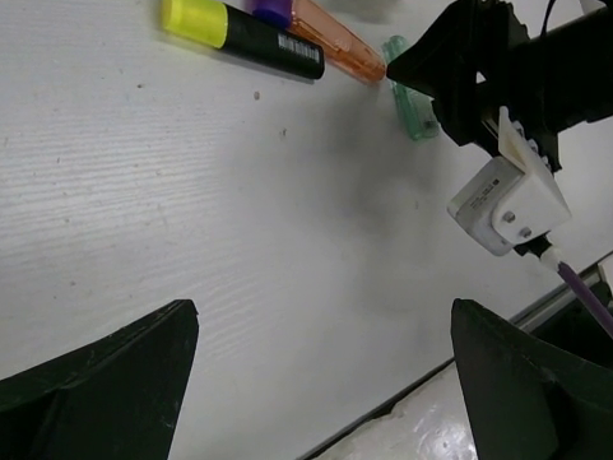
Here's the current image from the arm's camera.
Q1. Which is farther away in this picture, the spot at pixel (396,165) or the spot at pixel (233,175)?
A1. The spot at pixel (396,165) is further away.

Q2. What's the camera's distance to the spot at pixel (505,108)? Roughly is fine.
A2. Roughly 11 in.

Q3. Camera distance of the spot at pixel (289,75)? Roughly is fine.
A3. Estimated at 13 in.

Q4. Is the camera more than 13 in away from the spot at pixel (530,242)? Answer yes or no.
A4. No

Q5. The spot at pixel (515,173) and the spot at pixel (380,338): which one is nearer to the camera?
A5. The spot at pixel (515,173) is closest.

